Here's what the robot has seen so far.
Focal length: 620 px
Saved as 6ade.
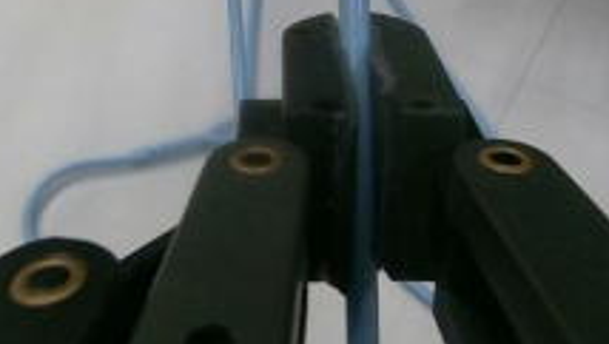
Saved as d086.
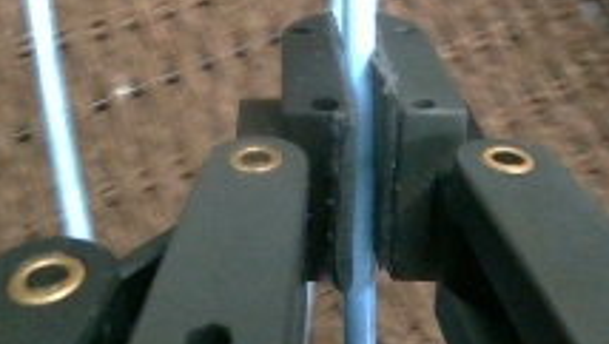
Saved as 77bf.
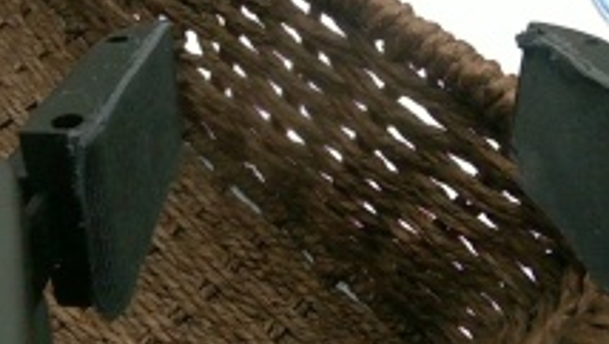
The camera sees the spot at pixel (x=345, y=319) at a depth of 21.0 centimeters.
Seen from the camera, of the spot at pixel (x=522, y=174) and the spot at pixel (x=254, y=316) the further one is the spot at pixel (x=254, y=316).
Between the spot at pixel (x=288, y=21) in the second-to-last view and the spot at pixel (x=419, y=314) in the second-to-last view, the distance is 9.8 centimeters.
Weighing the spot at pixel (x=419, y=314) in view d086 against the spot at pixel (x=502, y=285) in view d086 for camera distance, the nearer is the spot at pixel (x=502, y=285) in view d086.
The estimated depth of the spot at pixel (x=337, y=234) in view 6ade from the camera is 9.2 centimeters.
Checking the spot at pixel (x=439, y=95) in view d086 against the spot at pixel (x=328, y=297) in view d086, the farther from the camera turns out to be the spot at pixel (x=328, y=297) in view d086.
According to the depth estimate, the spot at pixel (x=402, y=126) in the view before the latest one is 8.4 centimeters from the camera.
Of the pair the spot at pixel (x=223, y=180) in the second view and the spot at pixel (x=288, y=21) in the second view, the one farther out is the spot at pixel (x=288, y=21) in the second view.
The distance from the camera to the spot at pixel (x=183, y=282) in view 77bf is 21.1 centimeters.
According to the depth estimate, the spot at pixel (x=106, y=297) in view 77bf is 8.6 centimeters from the camera.
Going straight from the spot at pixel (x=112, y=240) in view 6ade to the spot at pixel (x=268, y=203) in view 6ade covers 19.1 centimeters.
